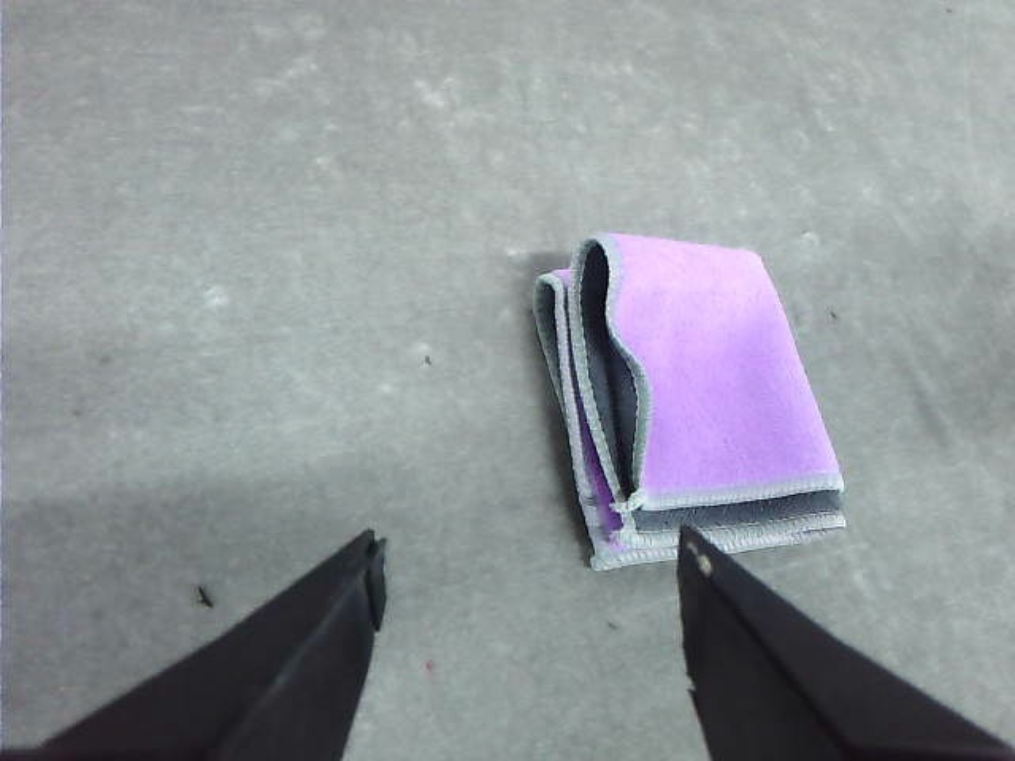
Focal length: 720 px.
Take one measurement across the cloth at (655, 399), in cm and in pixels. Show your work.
True size ≈ 10.7 cm
Edges: (563, 421), (801, 365)
Apparent size = √((801 − 563)² + (421 − 365)²) = 244 px
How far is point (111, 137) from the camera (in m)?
0.285
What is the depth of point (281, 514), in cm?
24.7
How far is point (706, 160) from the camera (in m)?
0.394
